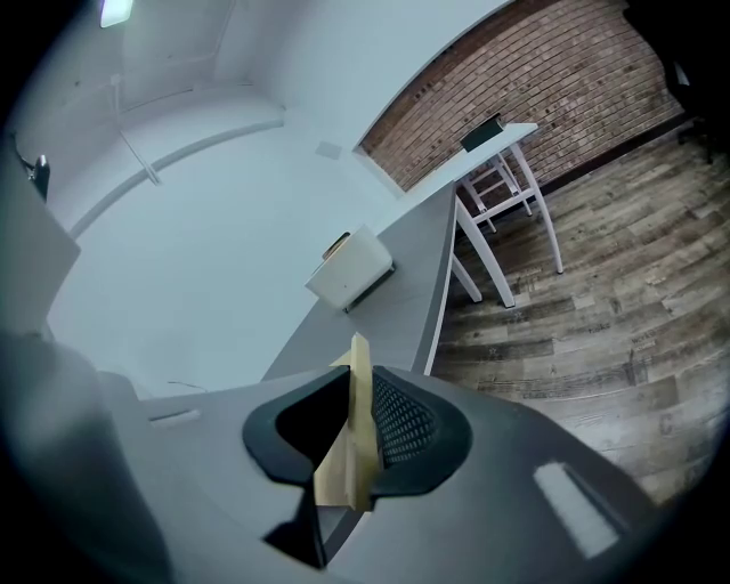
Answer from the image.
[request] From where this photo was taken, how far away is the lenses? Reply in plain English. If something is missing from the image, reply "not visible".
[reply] not visible
[request] From the camera's point of view, is the small cream container more than 67 cm away? If something is missing from the image, reply "not visible".
[reply] No.
